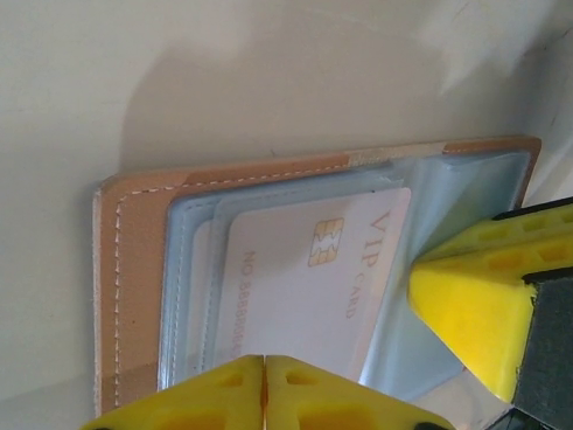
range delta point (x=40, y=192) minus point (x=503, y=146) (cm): -8
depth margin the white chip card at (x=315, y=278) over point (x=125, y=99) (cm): 4
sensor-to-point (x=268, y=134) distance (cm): 10
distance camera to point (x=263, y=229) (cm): 10
